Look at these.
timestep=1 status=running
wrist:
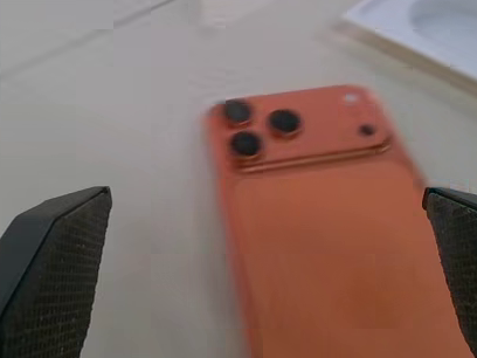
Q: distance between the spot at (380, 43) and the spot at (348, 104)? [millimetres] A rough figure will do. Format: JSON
{"result_mm": 74}
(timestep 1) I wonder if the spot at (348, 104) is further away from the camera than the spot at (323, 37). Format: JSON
{"result": false}
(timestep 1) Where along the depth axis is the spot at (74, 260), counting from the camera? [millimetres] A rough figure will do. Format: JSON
{"result_mm": 80}
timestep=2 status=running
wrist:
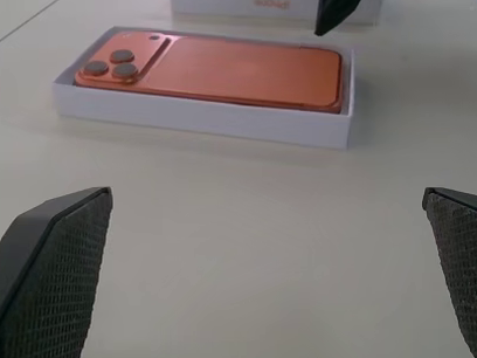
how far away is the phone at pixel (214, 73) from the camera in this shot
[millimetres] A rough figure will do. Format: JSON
{"result_mm": 277}
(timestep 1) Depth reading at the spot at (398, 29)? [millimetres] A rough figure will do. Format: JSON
{"result_mm": 246}
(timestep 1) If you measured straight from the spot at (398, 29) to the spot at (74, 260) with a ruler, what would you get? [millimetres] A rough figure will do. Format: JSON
{"result_mm": 223}
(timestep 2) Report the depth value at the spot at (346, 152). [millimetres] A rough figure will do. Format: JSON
{"result_mm": 266}
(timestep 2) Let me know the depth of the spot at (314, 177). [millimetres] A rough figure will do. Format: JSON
{"result_mm": 250}
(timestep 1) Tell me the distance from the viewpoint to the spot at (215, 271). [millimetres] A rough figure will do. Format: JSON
{"result_mm": 155}
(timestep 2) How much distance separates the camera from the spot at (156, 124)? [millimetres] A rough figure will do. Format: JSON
{"result_mm": 273}
